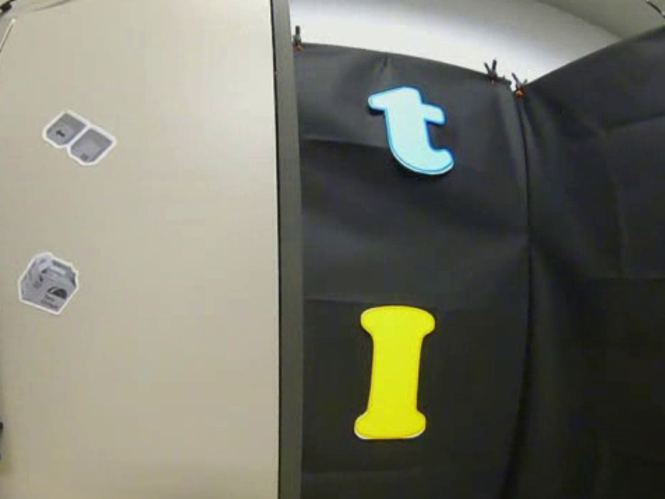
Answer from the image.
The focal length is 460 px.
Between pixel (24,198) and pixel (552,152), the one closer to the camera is pixel (24,198).
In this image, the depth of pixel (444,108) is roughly 1153 mm.
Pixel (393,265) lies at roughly 994 mm from the camera.
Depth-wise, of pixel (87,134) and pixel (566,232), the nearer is pixel (87,134).
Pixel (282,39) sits 360 mm from the camera.
